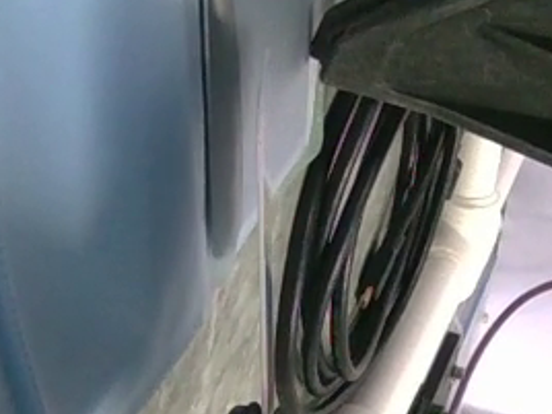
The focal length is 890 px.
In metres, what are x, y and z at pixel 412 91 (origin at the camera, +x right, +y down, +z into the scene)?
(0.032, -0.026, 0.213)

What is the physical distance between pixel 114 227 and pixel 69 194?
0.051 ft

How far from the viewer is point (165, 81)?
148 millimetres

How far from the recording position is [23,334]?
0.403ft

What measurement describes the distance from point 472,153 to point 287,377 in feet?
0.641

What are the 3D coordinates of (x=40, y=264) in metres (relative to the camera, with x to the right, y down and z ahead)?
(-0.032, 0.008, 0.124)

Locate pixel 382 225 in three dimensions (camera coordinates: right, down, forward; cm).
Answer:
(4.3, 0.8, 36.4)

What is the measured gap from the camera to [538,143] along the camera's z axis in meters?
0.218

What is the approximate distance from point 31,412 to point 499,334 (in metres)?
0.774

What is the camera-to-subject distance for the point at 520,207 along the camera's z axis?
82.3 cm

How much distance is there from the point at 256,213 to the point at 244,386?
65 mm

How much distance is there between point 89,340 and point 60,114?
0.125ft

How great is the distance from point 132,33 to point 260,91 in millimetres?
55

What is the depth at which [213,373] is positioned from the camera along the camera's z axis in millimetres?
224

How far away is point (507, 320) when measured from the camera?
0.856m

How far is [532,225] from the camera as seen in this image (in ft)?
2.703

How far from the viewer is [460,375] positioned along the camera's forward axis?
2.540ft

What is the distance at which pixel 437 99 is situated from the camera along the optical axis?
215mm
